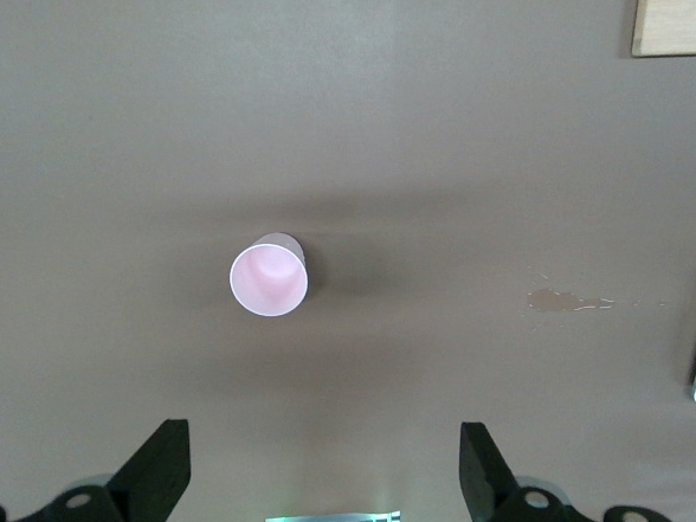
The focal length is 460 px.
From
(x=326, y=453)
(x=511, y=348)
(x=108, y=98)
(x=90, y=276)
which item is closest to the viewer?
(x=108, y=98)

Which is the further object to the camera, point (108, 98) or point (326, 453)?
point (326, 453)

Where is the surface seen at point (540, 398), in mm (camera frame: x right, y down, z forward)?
(258, 184, 607)

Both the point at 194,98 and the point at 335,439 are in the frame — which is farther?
the point at 335,439

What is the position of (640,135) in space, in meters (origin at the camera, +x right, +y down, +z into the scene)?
(0.328, -0.140, 0.502)

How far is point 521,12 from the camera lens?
458 millimetres

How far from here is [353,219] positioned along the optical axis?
1.709 ft

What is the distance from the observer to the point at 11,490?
0.619 metres

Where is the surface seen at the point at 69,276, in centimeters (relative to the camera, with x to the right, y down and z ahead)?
(-32.0, 1.8, 52.8)

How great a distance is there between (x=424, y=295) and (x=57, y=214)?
424 mm

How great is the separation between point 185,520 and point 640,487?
66.2cm

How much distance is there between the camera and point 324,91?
476 mm

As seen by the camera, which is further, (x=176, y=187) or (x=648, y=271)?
(x=648, y=271)

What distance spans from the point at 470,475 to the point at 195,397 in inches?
20.35

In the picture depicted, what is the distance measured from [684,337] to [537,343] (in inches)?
7.77

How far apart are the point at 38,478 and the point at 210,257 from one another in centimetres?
39.8

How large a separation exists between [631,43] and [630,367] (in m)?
0.399

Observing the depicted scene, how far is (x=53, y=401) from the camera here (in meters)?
0.579

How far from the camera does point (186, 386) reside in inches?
22.83

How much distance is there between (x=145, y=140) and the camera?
0.484 meters

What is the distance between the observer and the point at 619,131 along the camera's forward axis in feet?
1.640

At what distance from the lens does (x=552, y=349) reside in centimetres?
58.5

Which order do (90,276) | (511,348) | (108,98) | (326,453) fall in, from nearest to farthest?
(108,98)
(90,276)
(511,348)
(326,453)
